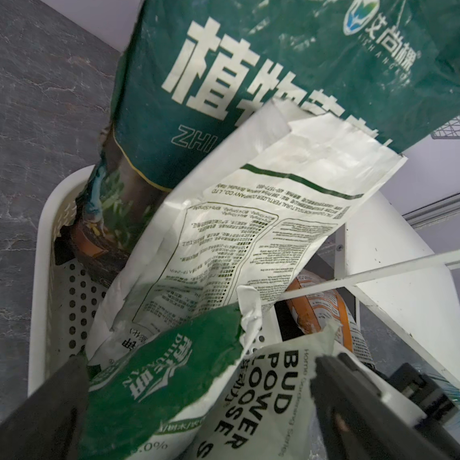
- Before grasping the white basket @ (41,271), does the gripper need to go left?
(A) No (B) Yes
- B
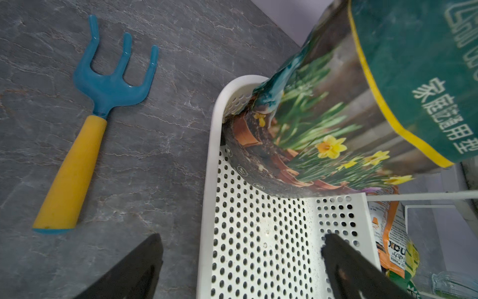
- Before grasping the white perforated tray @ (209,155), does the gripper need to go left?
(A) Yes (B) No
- A
